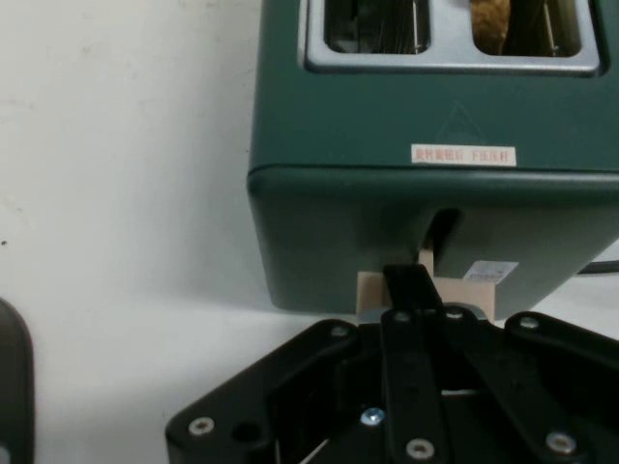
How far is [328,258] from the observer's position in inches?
8.81

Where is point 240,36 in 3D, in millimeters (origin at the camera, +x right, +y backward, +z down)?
(-46, -385, -128)

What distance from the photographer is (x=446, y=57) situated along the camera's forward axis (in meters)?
0.184

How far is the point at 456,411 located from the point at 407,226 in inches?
3.30

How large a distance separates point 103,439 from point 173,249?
10.3cm

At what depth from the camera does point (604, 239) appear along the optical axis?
0.647 ft

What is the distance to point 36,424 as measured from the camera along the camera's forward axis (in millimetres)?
292

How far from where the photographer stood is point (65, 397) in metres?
0.297

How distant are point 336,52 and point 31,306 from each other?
8.91 inches

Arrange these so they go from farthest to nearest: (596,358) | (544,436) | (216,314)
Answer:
1. (216,314)
2. (596,358)
3. (544,436)

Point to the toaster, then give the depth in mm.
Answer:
[435,126], 175 mm

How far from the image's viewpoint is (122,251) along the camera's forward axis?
328 millimetres

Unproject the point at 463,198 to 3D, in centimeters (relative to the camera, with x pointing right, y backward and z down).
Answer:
(4.5, -17.3, -1.0)

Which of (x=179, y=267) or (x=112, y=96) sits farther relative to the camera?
(x=112, y=96)

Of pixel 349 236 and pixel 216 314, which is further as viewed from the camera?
pixel 216 314

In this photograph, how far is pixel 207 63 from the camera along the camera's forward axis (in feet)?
1.237

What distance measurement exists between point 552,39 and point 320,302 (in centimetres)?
15.2

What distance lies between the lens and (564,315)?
0.318m
